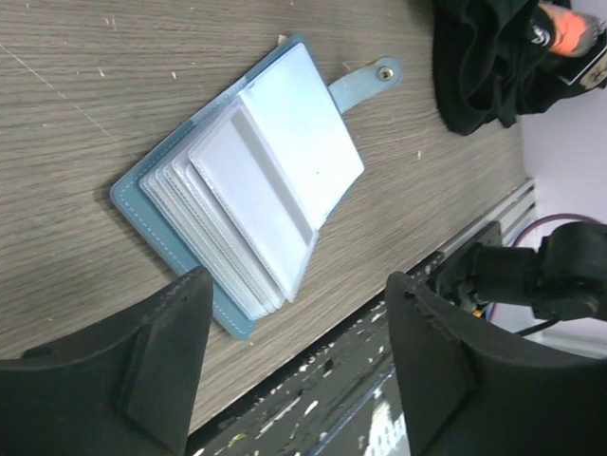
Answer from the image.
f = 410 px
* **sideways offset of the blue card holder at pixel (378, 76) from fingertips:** 5.2 cm right.
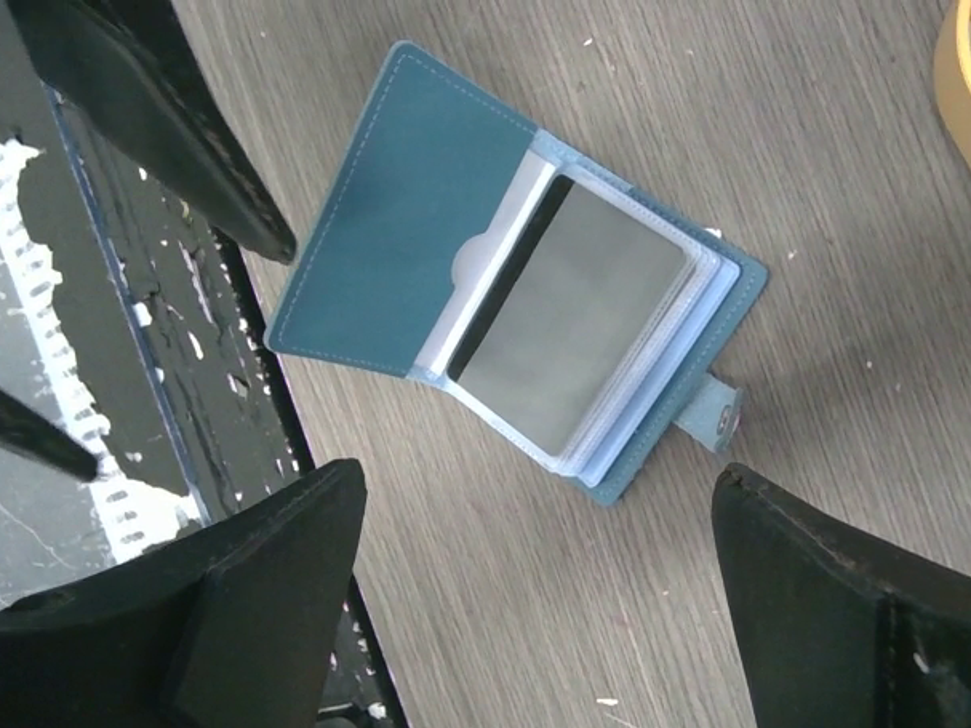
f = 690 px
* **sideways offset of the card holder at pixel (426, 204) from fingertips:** 3.6 cm left.
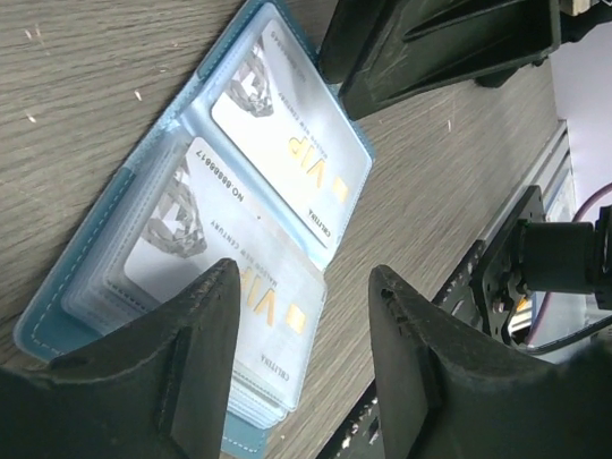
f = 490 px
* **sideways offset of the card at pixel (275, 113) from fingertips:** 1.1 cm left.
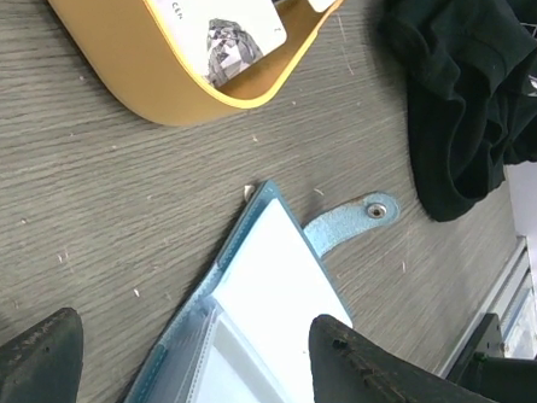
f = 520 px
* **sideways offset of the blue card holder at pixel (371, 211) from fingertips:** 8.9 cm right.
